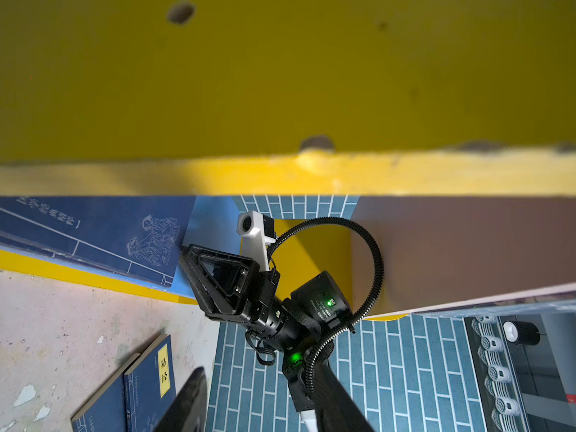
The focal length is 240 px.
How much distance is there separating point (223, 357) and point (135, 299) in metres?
0.552

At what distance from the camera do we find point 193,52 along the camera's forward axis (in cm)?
4.9

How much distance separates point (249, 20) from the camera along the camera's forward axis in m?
0.051

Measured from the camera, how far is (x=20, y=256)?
0.699 ft

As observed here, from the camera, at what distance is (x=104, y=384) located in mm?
324

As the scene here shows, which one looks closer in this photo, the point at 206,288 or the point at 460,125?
the point at 460,125

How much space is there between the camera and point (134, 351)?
393 millimetres

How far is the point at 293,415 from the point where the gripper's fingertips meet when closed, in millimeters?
855

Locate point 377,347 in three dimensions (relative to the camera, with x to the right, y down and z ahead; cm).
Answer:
(29.3, 41.4, 82.2)

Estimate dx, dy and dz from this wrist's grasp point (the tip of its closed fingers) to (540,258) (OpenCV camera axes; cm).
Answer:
(11.5, -4.1, 2.4)

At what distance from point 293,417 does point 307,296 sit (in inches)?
27.41

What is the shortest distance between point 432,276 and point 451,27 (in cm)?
18.6

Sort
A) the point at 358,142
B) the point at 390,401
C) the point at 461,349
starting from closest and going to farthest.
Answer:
1. the point at 358,142
2. the point at 390,401
3. the point at 461,349

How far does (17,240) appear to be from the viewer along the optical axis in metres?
0.104

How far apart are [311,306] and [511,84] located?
0.854 ft

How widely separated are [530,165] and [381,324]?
93.3 centimetres

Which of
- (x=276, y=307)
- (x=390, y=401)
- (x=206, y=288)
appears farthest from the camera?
(x=390, y=401)

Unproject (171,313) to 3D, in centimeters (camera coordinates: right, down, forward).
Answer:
(-26.7, 20.7, 51.2)

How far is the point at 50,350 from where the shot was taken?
9.80 inches

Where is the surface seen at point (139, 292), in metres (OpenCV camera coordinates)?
(-0.264, 0.126, 0.393)

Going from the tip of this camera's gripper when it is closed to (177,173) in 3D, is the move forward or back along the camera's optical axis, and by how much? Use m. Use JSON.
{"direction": "back", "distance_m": 0.045}

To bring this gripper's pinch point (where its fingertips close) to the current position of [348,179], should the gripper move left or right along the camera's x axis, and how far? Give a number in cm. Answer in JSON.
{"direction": "right", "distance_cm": 2.2}

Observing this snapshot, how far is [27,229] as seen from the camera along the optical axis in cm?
10.7

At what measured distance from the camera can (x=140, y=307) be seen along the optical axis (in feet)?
1.343

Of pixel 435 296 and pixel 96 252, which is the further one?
pixel 435 296

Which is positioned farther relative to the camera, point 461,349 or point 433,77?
point 461,349

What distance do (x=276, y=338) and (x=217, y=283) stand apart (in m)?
0.102
